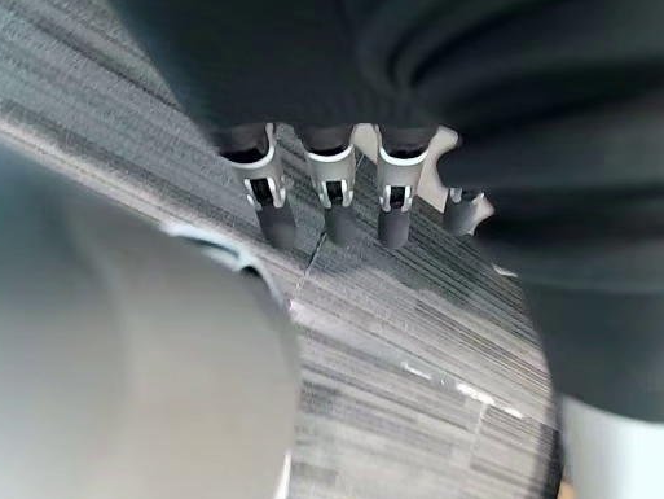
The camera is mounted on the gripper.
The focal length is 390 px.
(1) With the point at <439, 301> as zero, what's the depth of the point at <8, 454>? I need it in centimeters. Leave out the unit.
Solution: -61.4
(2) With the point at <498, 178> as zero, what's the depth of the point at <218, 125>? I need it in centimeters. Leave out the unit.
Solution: 3.9
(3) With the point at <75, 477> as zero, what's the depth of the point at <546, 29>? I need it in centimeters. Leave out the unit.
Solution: -2.7
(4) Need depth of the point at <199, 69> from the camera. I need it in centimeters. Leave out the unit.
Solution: 8.1
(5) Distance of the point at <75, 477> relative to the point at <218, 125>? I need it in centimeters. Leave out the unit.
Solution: 7.8
